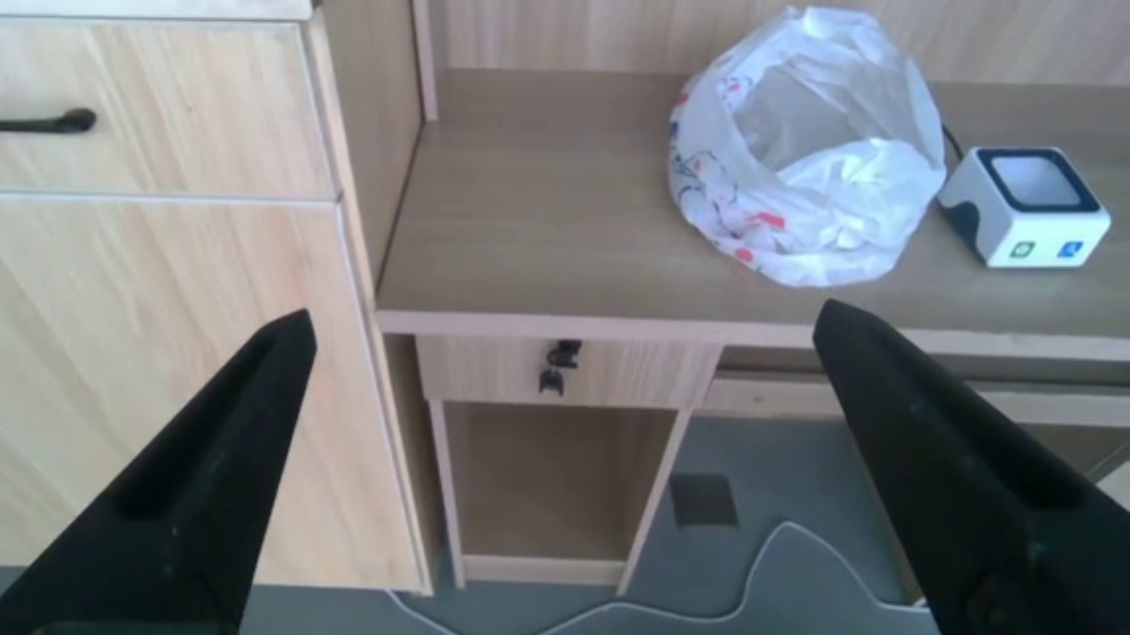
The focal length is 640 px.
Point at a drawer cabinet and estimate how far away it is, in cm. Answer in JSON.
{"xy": [110, 285], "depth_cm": 51.0}
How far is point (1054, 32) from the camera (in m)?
0.706
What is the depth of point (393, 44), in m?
0.548
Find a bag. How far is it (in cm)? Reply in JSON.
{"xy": [809, 118], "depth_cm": 65.2}
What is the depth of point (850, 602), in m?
0.987
